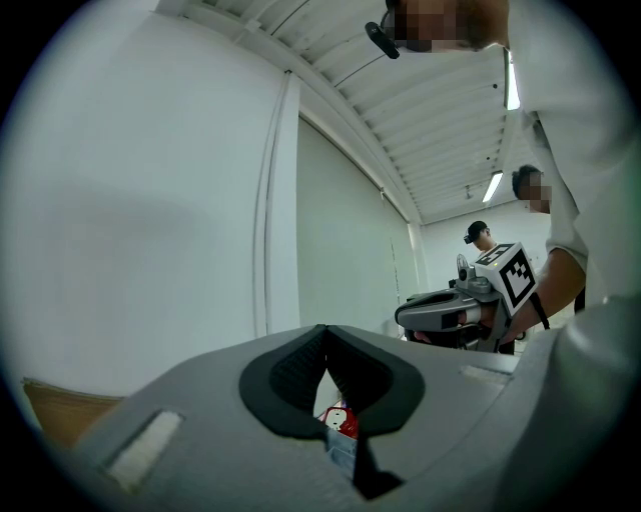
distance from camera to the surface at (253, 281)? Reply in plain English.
The range from the camera to the surface at (253, 281) is 36.5 centimetres.
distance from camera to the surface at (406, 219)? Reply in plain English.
The range from the camera to the surface at (406, 219) is 327.1 centimetres.
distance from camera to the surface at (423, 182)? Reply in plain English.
The range from the camera to the surface at (423, 182) is 238.1 centimetres.
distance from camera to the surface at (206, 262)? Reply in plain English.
The range from the camera to the surface at (206, 262) is 29.2 centimetres.
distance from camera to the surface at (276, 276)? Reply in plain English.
The range from the camera to the surface at (276, 276) is 39.1 centimetres.
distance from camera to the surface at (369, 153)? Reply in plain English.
The range from the camera to the surface at (369, 153) is 157.4 centimetres.
